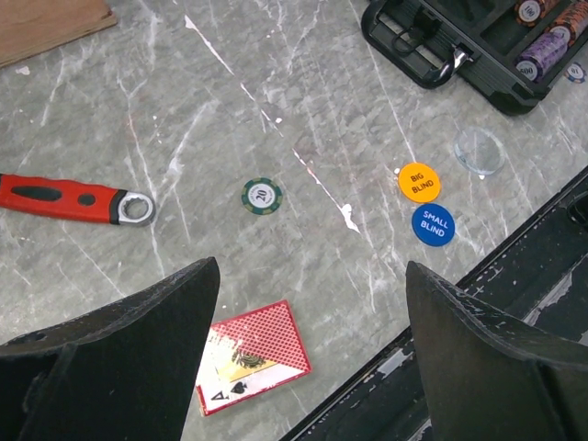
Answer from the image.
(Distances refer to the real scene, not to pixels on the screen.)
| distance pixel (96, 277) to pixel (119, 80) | 21.2 centimetres |
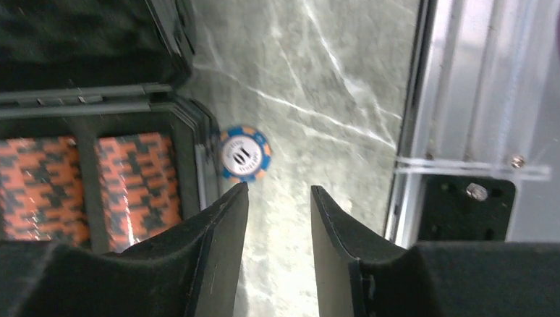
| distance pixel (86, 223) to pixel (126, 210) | 3.3 centimetres |
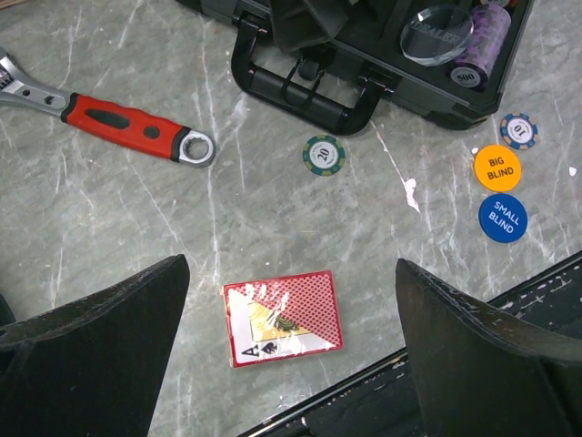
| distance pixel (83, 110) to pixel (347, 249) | 26.4 centimetres |
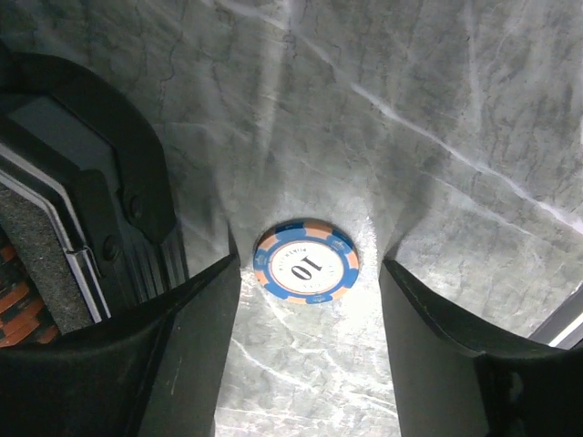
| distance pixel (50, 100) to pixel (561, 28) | 12.0 centimetres |
